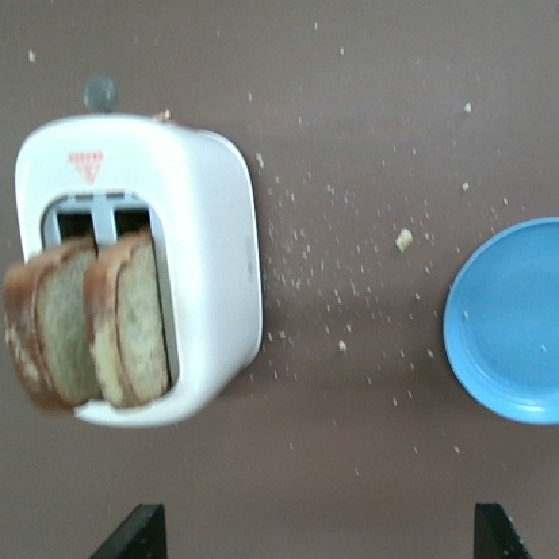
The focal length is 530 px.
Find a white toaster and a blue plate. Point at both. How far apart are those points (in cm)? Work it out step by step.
White toaster: at (209, 278), depth ≈ 37.7 cm
Blue plate: at (551, 321), depth ≈ 50.6 cm
Difference across the image ≈ 29.6 cm
Depth difference = 50.6 - 37.7 = 12.9 cm
Total distance = sqrt(difference across the image^2 + depth difference^2) = sqrt(29.6^2 + 12.9^2) = 32.3 cm
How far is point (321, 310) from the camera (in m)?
0.526
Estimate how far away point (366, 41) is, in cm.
46.8
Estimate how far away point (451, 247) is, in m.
0.503
